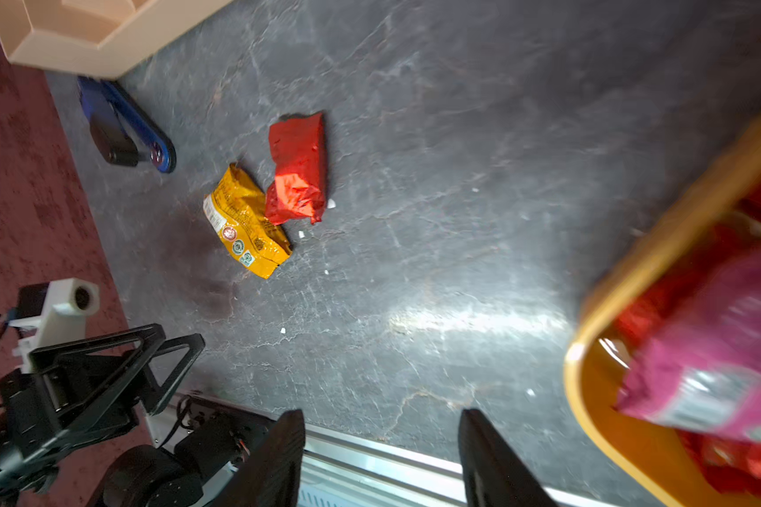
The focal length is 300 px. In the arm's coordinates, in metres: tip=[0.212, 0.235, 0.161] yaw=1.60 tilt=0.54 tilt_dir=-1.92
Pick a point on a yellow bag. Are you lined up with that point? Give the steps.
Yellow bag: at (257, 243)
Going straight down, the gripper lands at: (479, 282)
Error right in the picture ≈ -0.212 m
Error up in the picture ≈ 0.009 m
Picture right, in the arm's axes = (cos(yaw), sin(yaw)) = (cos(1.60), sin(1.60)) = (-0.029, 1.000)
Picture up, in the arm's axes = (-sin(yaw), cos(yaw)) = (-1.000, -0.029)
Move = error right × picture right + error up × picture up = -0.212 × (-0.029, 1.000) + 0.009 × (-1.000, -0.029) = (-0.003, -0.212) m
New position = tip + move = (0.212, 0.235) + (-0.003, -0.212) = (0.209, 0.023) m
Length of the move = √((-0.003)² + (-0.212)²) = 0.212 m
Lined up (within 0.02 m)? 0.212 ≥ 0.02, so no
